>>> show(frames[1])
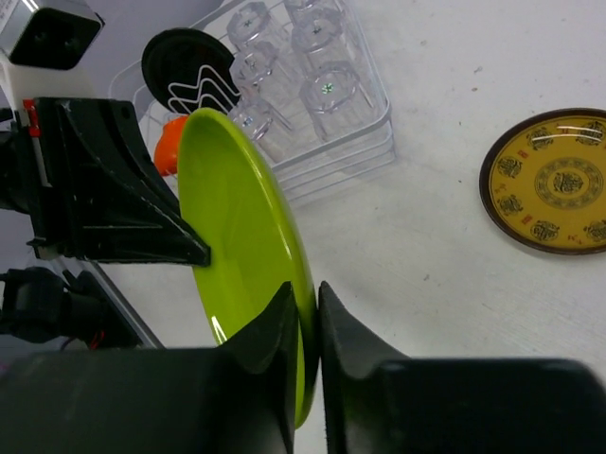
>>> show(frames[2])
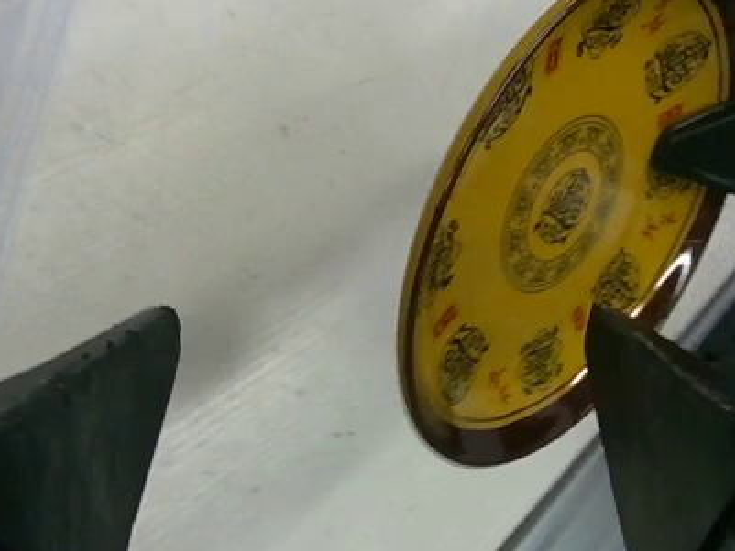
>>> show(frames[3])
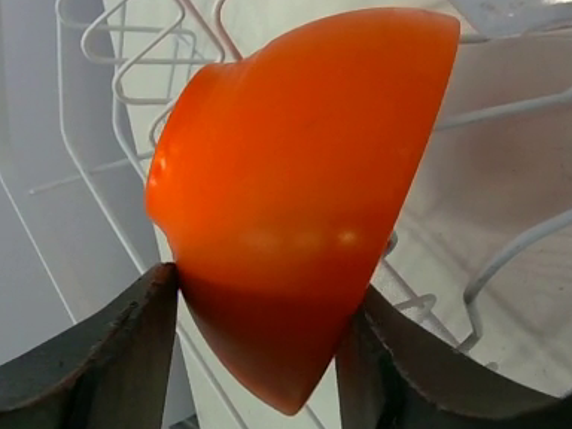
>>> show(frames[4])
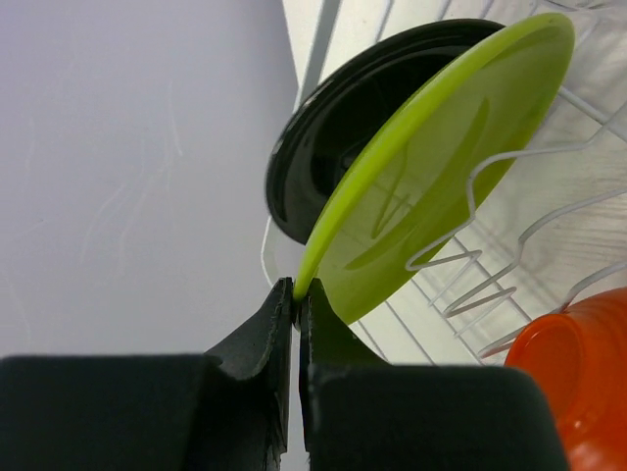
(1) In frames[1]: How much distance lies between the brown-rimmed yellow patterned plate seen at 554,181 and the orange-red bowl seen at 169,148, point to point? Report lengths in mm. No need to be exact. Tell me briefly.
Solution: 430 mm or so.
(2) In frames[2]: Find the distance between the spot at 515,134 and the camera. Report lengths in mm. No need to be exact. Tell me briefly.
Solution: Estimated at 179 mm.
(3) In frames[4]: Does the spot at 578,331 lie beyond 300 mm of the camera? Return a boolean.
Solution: False
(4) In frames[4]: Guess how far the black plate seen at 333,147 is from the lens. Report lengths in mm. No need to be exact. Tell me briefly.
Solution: Depth: 182 mm.
